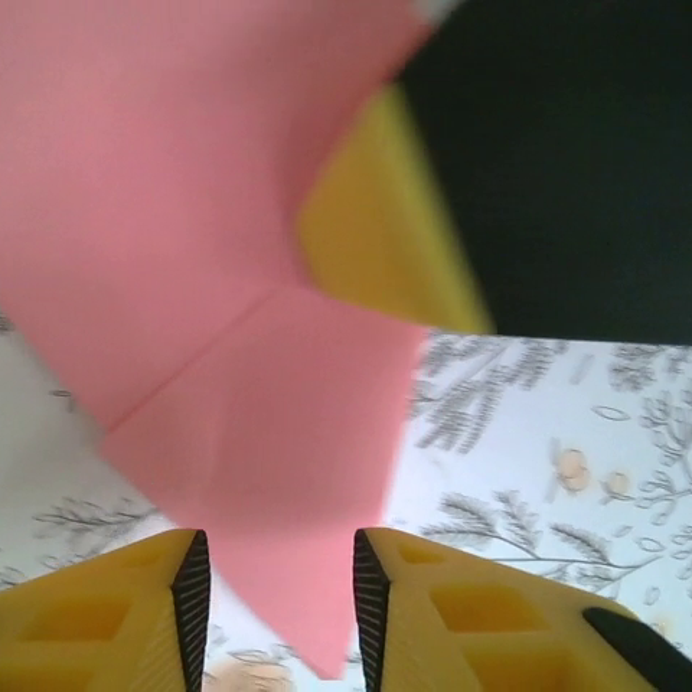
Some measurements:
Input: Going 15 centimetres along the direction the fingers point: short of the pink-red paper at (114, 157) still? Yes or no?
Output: no
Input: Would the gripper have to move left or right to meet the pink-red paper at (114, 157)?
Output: left
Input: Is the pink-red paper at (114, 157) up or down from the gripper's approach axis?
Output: up
